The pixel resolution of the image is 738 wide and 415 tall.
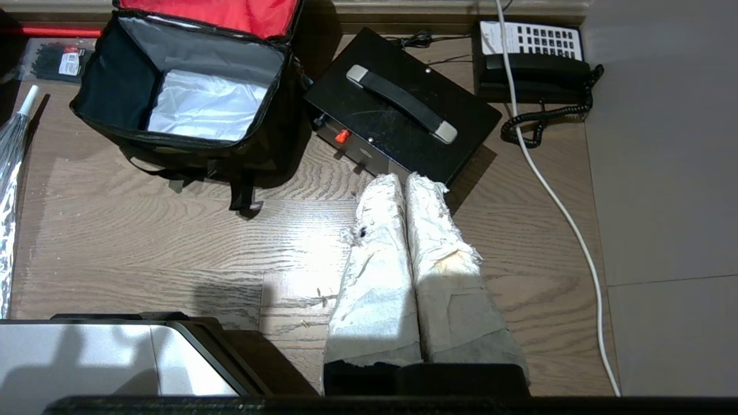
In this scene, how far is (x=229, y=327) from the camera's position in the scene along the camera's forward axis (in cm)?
64.4

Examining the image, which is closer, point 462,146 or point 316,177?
point 462,146

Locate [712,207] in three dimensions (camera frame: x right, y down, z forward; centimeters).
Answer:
(42.2, -0.6, 45.4)

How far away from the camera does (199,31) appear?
61.7 cm

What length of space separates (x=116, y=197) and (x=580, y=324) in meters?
0.88

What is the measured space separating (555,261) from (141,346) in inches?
25.53

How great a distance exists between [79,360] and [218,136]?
0.43 m

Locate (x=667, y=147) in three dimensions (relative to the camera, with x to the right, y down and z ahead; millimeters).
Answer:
(421, -92, 520)

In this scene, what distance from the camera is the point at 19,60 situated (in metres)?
0.78

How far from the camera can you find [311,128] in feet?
2.40

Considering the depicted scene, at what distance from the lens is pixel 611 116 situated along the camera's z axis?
2.113ft

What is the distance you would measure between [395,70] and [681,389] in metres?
0.61

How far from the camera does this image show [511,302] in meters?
0.65

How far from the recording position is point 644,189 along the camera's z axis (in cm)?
56.5

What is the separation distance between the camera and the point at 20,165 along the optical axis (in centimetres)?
71.4
